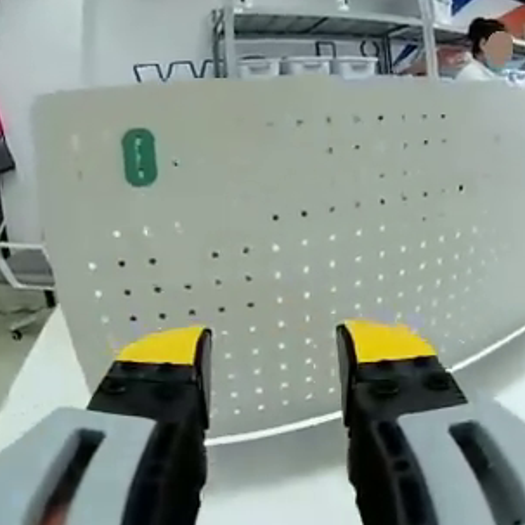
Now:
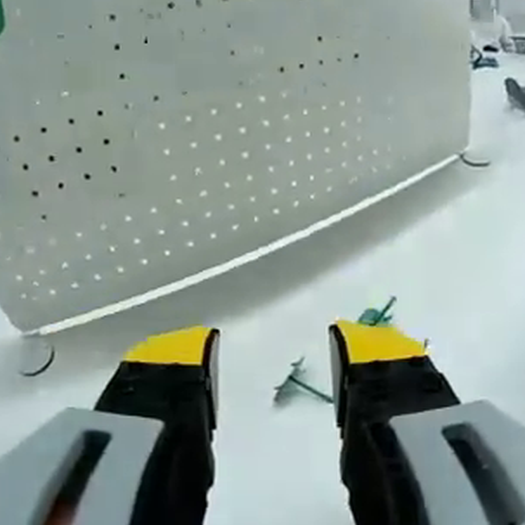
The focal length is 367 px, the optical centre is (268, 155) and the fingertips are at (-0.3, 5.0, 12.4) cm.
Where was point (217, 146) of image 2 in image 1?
[331, 294]
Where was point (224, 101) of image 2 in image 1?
[344, 251]
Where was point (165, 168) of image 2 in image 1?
[276, 313]
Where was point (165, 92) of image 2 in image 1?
[287, 240]
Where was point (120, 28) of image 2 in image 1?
[259, 177]
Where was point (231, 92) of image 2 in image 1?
[355, 247]
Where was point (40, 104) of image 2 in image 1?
[169, 238]
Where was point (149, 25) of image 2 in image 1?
[285, 173]
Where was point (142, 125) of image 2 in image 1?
[264, 272]
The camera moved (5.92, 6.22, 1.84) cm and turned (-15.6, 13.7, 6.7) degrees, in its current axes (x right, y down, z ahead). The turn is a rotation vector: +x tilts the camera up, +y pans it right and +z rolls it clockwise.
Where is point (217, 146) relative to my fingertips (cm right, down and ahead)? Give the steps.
In image 1: (331, 294)
Lens distortion: too large to triangulate
Depth by eye: about 35.0 cm
Right of the camera = (x - centre x) * depth / focal length = (217 - 268) * 35.0 / 367 = -4.9 cm
Down from the camera = (y - centre y) * depth / focal length = (146 - 155) * 35.0 / 367 = -0.9 cm
Offset = (right, down, depth) - fingertips = (-4.9, -0.9, 35.0) - (-0.3, 5.0, 12.4) = (-4.6, -5.9, 22.6) cm
If I closed now, would that point be between the fingertips? no
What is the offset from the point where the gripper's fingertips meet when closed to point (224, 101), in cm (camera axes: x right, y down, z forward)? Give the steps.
In image 1: (344, 251)
Lens distortion: too large to triangulate
Depth by eye: about 34.0 cm
Right of the camera = (x - centre x) * depth / focal length = (224 - 268) * 34.0 / 367 = -4.1 cm
Down from the camera = (y - centre y) * depth / focal length = (101 - 155) * 34.0 / 367 = -5.0 cm
Offset = (right, down, depth) - fingertips = (-4.1, -5.0, 34.0) - (-0.3, 5.0, 12.4) = (-3.8, -10.0, 21.6) cm
If I closed now, would that point be between the fingertips? no
